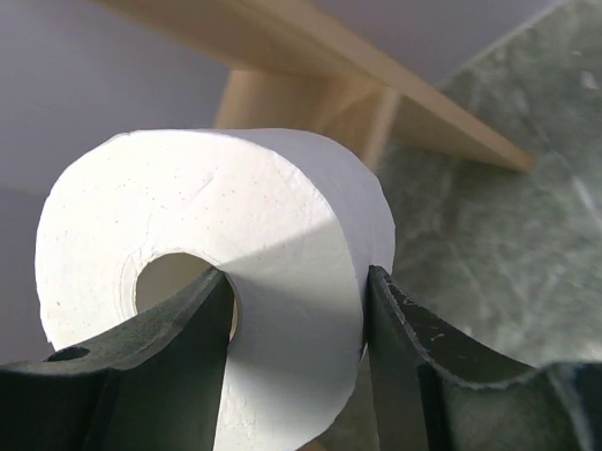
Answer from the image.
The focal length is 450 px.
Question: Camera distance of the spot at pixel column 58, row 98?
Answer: 19 in.

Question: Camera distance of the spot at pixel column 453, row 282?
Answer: 18 in.

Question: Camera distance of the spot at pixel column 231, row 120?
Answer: 16 in.

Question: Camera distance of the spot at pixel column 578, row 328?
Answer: 14 in.

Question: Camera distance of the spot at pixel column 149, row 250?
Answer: 5 in.

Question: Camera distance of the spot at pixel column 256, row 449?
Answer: 6 in.

